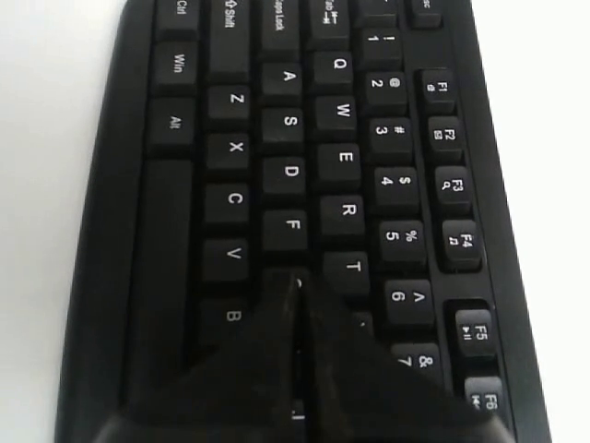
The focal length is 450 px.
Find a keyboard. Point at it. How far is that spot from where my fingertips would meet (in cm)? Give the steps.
Where the fingertips would meet: pixel (300, 330), depth ≈ 12.0 cm
Keyboard: pixel (308, 137), depth ≈ 16.0 cm
Forward = object depth - fingertip depth = 16.0 - 12.0 = 4.0 cm
Right of the fingertips ≈ 0.3 cm
Down from the fingertips ≈ -5.7 cm
Total distance = √(forward² + right² + down²) = √(4.0² + 0.3² + (-5.7)²) = 7.0 cm
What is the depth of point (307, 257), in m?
0.15
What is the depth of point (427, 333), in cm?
13.9
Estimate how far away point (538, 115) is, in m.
0.19
